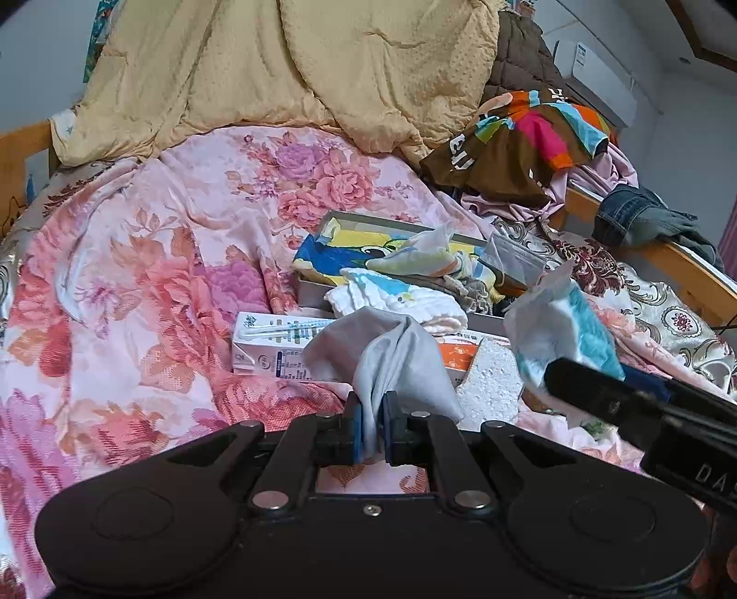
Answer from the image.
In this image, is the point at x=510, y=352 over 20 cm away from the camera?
Yep

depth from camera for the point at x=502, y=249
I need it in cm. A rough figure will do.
~44 cm

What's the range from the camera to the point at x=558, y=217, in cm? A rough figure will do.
~73 cm

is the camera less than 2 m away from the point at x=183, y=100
Yep

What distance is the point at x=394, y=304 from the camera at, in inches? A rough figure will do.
~14 in

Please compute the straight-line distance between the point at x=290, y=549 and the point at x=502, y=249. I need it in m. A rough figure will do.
~0.46 m

